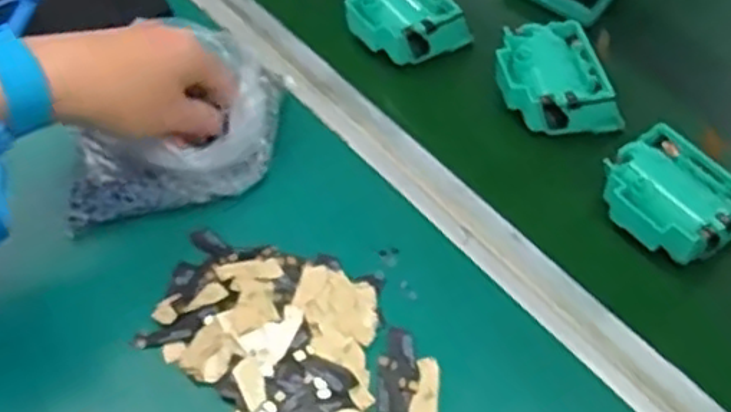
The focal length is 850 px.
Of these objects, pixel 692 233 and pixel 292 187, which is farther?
pixel 292 187

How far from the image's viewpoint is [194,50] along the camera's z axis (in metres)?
0.489

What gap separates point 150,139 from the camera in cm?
48.3

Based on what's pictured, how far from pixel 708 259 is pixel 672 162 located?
0.062m

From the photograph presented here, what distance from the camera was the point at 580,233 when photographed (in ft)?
1.734

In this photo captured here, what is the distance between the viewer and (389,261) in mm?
499

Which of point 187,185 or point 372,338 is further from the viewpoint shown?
point 187,185

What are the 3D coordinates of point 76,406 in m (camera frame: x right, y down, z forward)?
(-0.183, 0.127, 0.549)

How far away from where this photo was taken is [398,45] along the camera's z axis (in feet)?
1.909

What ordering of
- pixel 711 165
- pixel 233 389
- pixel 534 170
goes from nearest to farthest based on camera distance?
pixel 233 389 → pixel 711 165 → pixel 534 170

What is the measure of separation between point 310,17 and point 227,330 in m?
0.291

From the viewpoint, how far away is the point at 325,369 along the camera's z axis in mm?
454

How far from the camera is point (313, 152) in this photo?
544mm

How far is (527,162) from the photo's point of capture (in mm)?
562

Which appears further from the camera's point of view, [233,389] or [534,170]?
[534,170]

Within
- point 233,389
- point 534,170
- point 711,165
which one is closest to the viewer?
point 233,389

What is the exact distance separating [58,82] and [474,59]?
0.296 metres

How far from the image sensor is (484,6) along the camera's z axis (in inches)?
25.59

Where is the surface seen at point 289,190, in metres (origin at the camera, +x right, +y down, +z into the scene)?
(-0.047, -0.010, 0.528)

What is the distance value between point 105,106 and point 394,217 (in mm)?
181

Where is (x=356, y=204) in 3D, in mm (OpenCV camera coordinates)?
(-5, -1, 523)

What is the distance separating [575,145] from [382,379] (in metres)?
0.213

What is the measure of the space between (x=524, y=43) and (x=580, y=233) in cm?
13.8
